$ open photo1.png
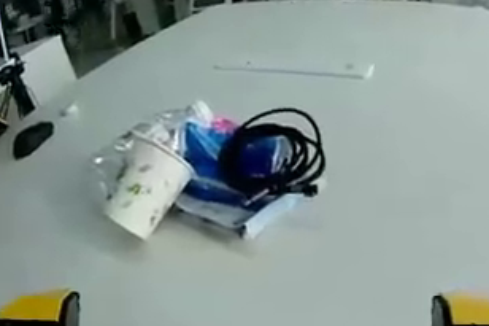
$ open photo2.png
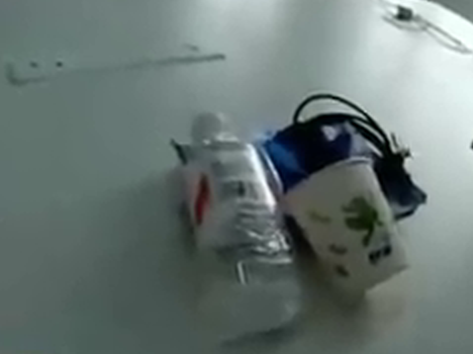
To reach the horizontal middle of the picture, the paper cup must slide left.
